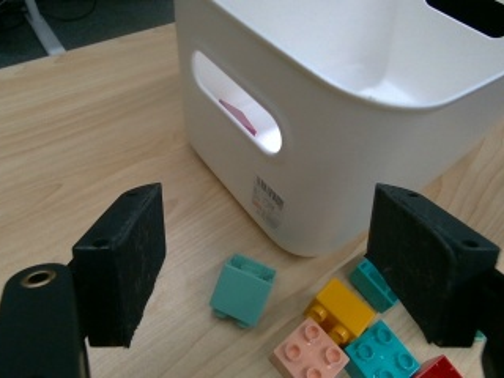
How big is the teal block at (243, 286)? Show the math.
Actual size ≈ 3.9 cm
Opposite edges: (232, 316), (253, 260)
Apparent size = √((253 - 232)² + (316 - 260)²) = 60 px
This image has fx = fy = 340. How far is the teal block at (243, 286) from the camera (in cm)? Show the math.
Distance from the camera = focal length · actual size / apparent size = 340 · 3.9 / 60 = 22.1 cm
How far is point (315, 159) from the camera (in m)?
0.160
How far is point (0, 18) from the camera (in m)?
1.501
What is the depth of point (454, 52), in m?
0.313
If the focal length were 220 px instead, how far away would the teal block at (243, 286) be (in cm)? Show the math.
Distance from the camera = focal length · actual size / apparent size = 220 · 3.9 / 60 = 14.3 cm
